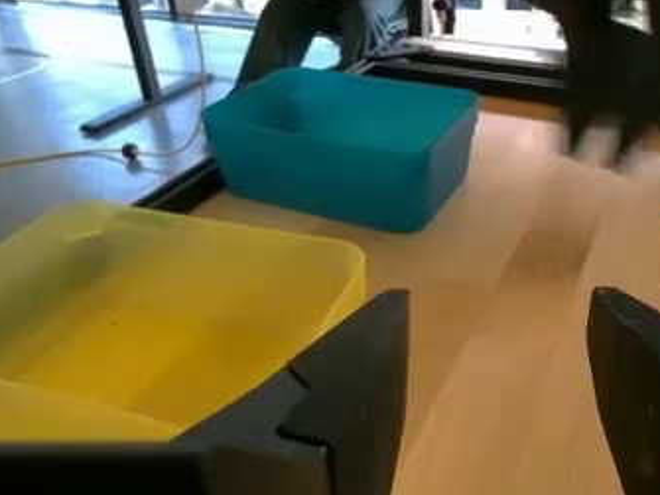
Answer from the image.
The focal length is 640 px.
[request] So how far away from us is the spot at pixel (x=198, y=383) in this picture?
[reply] 13.9 inches
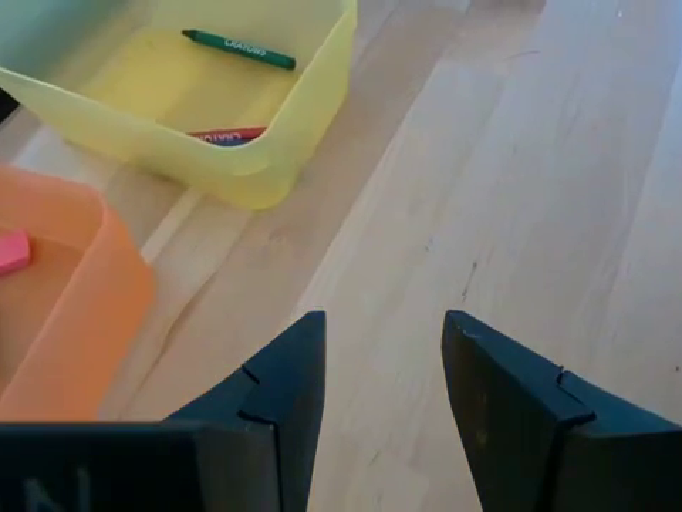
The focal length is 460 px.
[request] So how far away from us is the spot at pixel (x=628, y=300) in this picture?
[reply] 9.1 inches
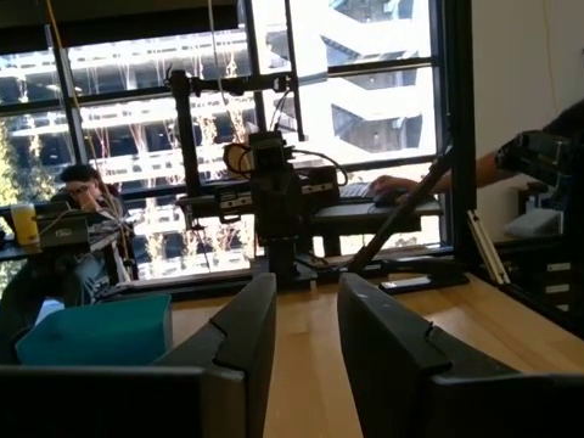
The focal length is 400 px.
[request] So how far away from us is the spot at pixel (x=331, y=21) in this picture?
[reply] 130.8 inches
